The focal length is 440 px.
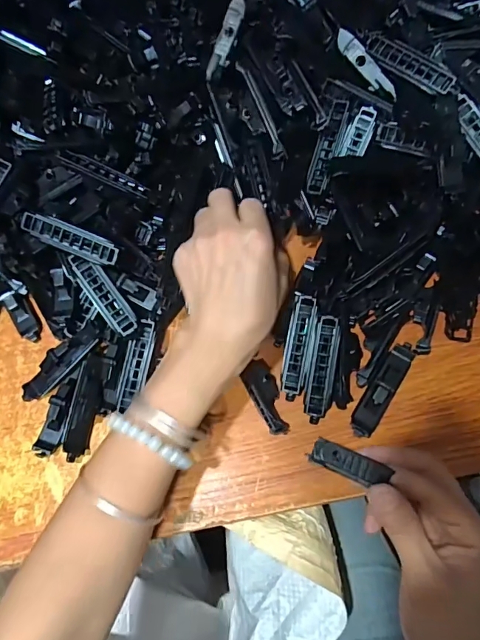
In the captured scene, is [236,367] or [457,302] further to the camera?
[457,302]

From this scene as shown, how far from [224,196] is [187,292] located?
3.00 inches

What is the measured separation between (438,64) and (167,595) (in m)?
0.52

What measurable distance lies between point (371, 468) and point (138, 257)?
228 millimetres

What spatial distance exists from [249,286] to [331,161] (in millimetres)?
140

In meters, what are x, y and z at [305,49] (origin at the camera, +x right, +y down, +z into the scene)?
(0.051, -0.211, 0.345)

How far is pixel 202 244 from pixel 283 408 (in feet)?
0.46

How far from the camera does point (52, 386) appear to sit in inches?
13.62

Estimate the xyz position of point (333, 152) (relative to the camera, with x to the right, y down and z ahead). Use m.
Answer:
(0.075, -0.134, 0.354)

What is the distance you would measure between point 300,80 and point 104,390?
0.29m

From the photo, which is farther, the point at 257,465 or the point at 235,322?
the point at 257,465

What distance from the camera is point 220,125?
36.0cm

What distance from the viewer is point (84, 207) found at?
0.35m

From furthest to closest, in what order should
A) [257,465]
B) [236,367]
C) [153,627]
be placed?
[153,627] > [257,465] > [236,367]

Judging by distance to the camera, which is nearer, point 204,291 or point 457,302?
point 204,291

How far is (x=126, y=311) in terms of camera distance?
0.34m

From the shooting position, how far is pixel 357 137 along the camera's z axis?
349 millimetres

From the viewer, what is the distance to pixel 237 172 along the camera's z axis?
366 mm

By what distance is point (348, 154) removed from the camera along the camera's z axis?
0.35 metres

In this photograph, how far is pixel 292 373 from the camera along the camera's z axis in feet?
1.10

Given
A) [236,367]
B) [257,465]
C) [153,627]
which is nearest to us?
[236,367]

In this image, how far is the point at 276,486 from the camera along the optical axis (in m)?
0.32

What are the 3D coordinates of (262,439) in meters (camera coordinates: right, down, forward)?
(0.017, 0.089, 0.331)
